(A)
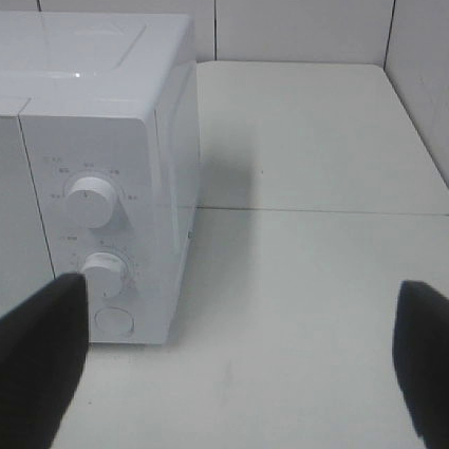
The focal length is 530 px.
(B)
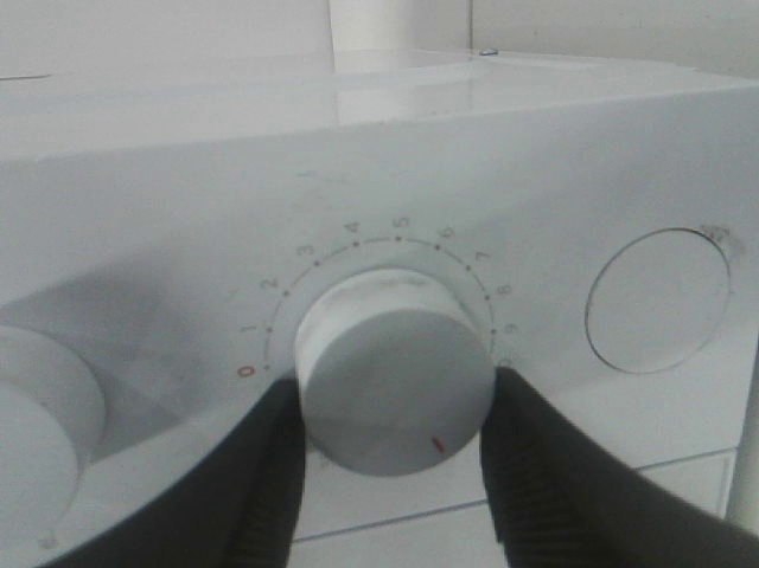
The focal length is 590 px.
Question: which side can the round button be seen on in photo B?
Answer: right

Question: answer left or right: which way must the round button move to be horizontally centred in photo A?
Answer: right

